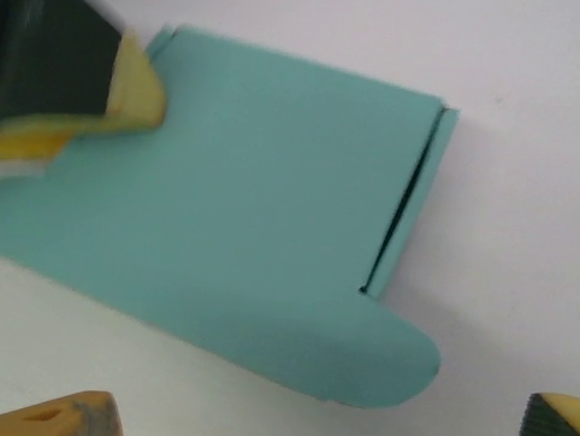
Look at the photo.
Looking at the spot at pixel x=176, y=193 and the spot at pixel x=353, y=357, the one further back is the spot at pixel x=176, y=193.
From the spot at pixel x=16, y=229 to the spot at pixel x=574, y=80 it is 29.6 cm.
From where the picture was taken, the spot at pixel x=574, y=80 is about 26.2 cm away.
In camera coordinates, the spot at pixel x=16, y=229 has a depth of 20.2 cm.
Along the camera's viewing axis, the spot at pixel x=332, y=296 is 17.2 cm out.
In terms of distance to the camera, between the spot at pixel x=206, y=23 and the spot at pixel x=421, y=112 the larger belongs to the spot at pixel x=206, y=23.
